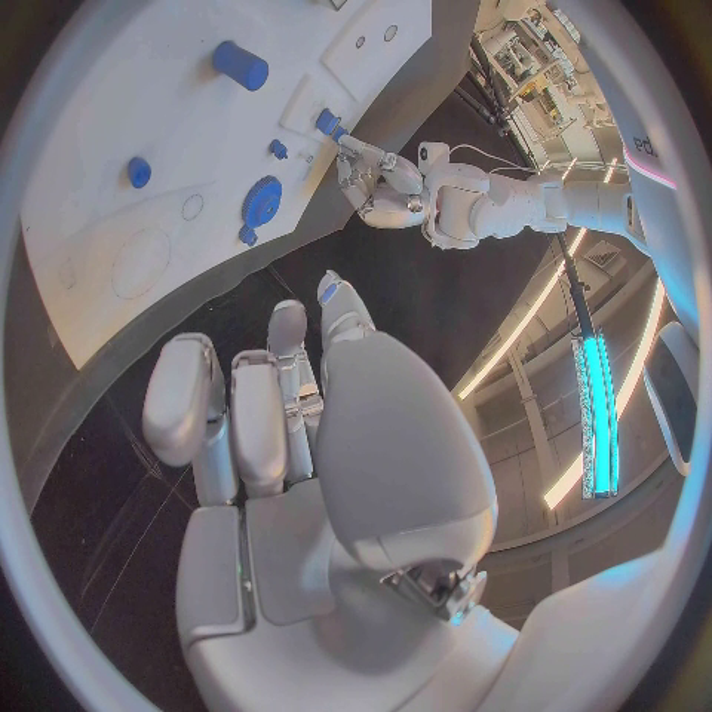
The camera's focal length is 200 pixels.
Q: What depth does the camera see the point at (496, 273) at? Answer in a sentence.
A: The point at (496, 273) is at a depth of 100.9 cm.
Q: What's the distance from my viewpoint to the point at (310, 230)? Answer in a sentence.
A: From the lens, the point at (310, 230) is about 46.9 cm away.
Q: Compute the norm of the vector from the point at (494, 309) to the point at (519, 275). Answer in a sentence.
A: The estimated distance from the point at (519, 275) to the point at (494, 309) is 28.7 cm.
Q: what depth is the point at (494, 309) at
Answer in a sentence.
A: The depth of the point at (494, 309) is 108.4 cm.
Q: Which sits in front relative to the camera, the point at (196, 261) or the point at (313, 208)? Answer in a sentence.
A: Of the point at (196, 261) and the point at (313, 208), the one in front from the camera's view is the point at (196, 261).
Q: What depth would a depth sensor at the camera report for the point at (374, 137)? Answer in a sentence.
A: Looking through the camera, the point at (374, 137) is about 32.3 cm away.
Q: How far is the point at (310, 230) to the point at (496, 273)? Answer in a sentence.
A: The real-world distance between the point at (310, 230) and the point at (496, 273) is approximately 116.0 cm.
